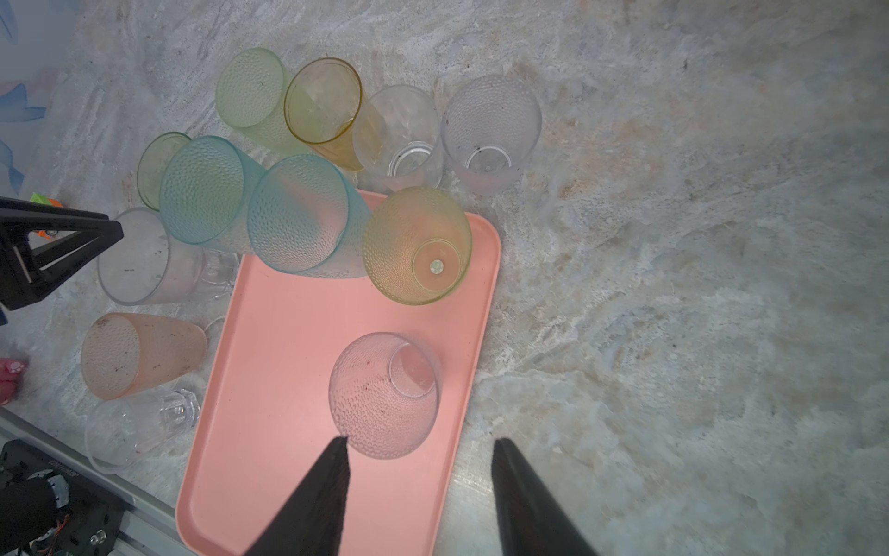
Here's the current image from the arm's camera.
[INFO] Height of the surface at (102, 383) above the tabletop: 79 mm
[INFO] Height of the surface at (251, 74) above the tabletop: 76 mm
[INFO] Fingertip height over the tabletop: 209 mm
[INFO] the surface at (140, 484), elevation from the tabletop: 0 mm
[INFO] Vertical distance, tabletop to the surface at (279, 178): 118 mm
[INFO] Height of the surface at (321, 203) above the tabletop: 117 mm
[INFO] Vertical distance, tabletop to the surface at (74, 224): 124 mm
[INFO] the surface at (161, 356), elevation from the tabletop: 59 mm
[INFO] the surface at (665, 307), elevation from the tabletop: 0 mm
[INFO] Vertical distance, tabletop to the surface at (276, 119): 75 mm
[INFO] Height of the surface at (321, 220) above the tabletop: 117 mm
